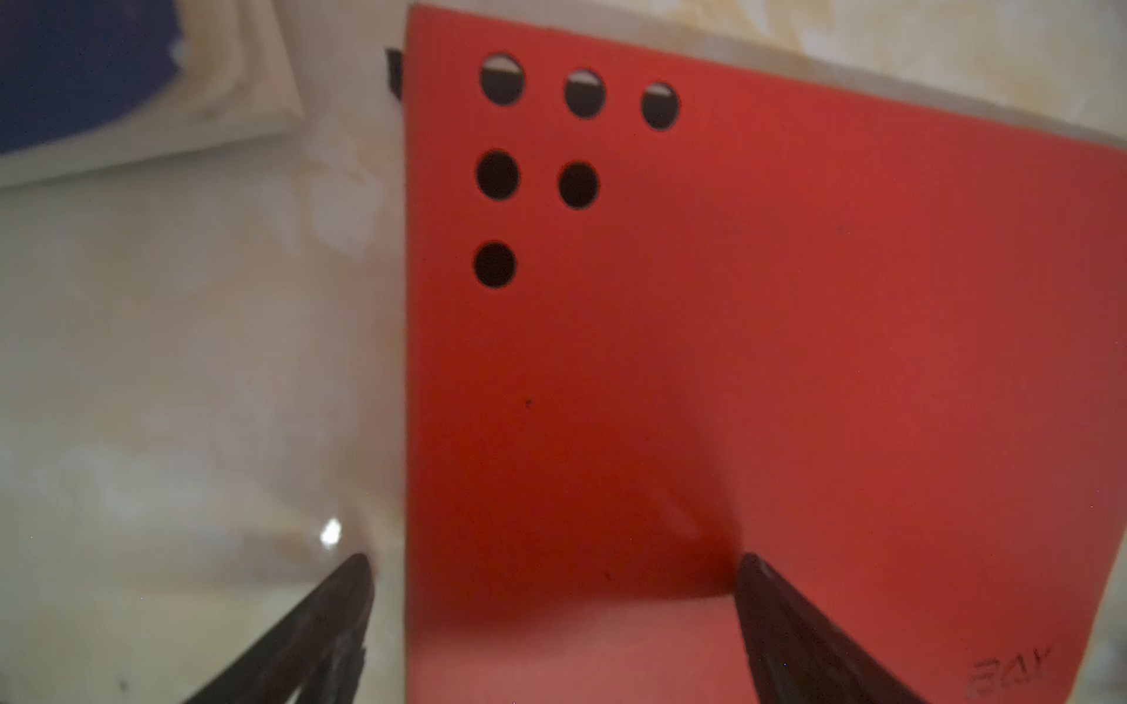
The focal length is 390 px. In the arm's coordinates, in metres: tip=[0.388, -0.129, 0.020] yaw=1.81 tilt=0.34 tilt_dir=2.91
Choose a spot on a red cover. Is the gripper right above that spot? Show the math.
Red cover: at (731, 365)
Going straight down, the gripper lands at: (546, 579)
Error right in the picture ≈ 0.046 m
Error up in the picture ≈ 0.046 m
Picture right, in the arm's axes = (cos(yaw), sin(yaw)) = (cos(1.81), sin(1.81)) = (-0.237, 0.972)
Picture up, in the arm's axes = (-sin(yaw), cos(yaw)) = (-0.972, -0.237)
Move = error right × picture right + error up × picture up = 0.046 × (-0.237, 0.972) + 0.046 × (-0.972, -0.237) = (-0.056, 0.034) m
Target = tip + move = (0.388, -0.129) + (-0.056, 0.034) = (0.332, -0.095) m
Length of the move = √((-0.056)² + 0.034²) = 0.066 m
Lined up (within 0.02 m)? 0.066 ≥ 0.02, so no
